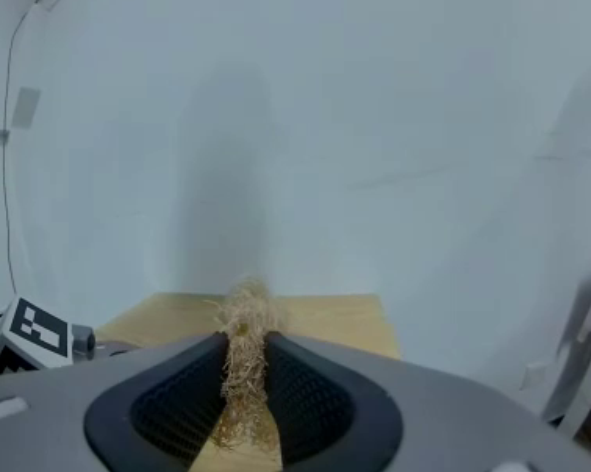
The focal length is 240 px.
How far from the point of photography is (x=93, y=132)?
54.9 centimetres

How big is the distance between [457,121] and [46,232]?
1455 mm

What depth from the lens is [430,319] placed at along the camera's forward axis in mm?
523

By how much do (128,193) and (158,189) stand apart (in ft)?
0.39

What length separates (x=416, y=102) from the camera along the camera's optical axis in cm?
43.1

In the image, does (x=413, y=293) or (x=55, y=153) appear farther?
(x=55, y=153)

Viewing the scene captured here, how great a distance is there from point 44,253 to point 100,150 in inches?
26.01

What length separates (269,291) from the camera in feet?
1.85

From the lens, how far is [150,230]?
0.58 metres

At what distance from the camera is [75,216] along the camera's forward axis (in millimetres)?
627

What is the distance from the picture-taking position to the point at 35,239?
0.71 meters

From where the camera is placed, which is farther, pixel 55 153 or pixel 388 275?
pixel 55 153

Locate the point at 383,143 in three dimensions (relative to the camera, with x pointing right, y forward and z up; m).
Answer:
(0.184, 0.460, 0.185)

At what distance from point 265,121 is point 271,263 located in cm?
32.5

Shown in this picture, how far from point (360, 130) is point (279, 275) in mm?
365

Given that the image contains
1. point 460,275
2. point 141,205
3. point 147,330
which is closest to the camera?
point 147,330

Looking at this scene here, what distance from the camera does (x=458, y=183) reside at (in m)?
0.45

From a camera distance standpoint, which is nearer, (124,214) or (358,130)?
(358,130)

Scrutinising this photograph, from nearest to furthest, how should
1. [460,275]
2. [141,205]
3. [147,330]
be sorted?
[147,330], [460,275], [141,205]

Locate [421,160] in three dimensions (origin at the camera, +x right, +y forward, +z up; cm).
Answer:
(26.1, 45.6, 14.9)

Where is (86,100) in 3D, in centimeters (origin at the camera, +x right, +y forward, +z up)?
(-69.1, 52.8, 46.0)

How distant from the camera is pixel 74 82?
1.706 ft

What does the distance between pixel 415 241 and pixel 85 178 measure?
98.3 centimetres
